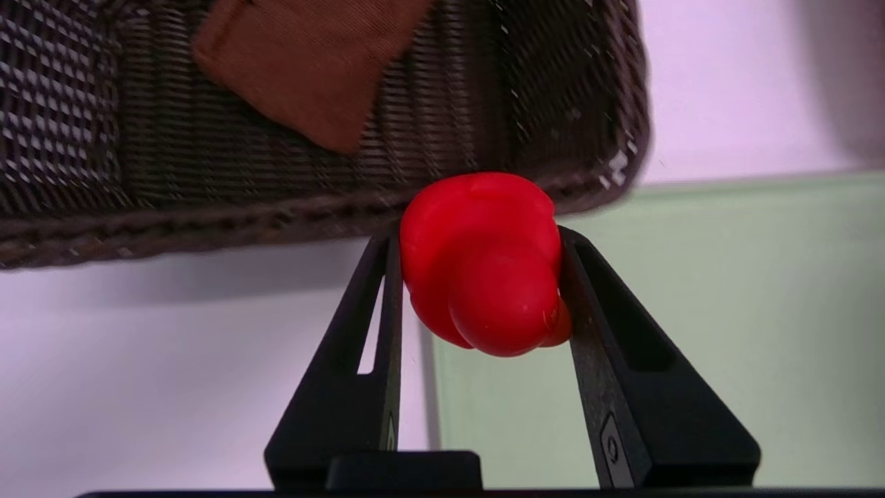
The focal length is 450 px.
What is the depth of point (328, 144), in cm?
25.4
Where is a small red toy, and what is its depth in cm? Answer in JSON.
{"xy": [480, 247], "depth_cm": 11.0}
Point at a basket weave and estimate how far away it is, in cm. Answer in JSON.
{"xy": [152, 170], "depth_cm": 25.7}
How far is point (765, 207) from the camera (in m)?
0.279
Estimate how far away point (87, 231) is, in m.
0.159
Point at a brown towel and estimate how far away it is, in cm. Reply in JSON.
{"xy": [299, 54], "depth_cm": 22.2}
